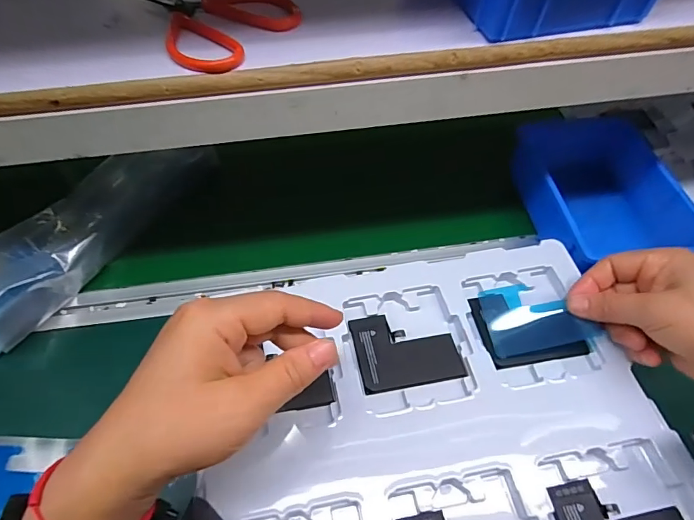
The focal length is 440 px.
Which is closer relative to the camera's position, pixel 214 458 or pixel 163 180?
pixel 214 458

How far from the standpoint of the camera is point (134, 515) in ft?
0.659

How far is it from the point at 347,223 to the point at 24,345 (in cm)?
45.6

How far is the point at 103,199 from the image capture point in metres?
0.471

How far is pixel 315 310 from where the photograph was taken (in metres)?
0.238

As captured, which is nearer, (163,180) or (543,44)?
(543,44)

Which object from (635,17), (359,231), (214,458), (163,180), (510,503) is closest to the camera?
(214,458)

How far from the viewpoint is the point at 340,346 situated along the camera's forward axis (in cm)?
33.5

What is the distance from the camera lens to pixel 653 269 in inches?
12.42

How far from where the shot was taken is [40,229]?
0.440m

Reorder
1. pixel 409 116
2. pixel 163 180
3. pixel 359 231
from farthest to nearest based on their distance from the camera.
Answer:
pixel 359 231, pixel 409 116, pixel 163 180

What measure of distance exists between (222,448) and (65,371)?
0.353 metres

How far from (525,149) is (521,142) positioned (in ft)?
0.050

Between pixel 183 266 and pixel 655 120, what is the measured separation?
2.168 feet

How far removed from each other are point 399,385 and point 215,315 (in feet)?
0.562

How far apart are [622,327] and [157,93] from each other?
0.356m

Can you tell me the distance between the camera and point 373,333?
1.130 ft

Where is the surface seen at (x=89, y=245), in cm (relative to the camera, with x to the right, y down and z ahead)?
(-27.1, -1.6, 44.2)

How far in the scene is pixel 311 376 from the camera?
21.6 cm

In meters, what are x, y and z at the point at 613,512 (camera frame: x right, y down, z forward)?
(0.166, 0.158, 0.286)

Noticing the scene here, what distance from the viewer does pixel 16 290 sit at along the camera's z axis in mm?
384

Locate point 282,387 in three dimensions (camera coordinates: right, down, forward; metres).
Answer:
(-0.031, 0.060, 0.206)

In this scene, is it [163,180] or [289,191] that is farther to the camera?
[289,191]
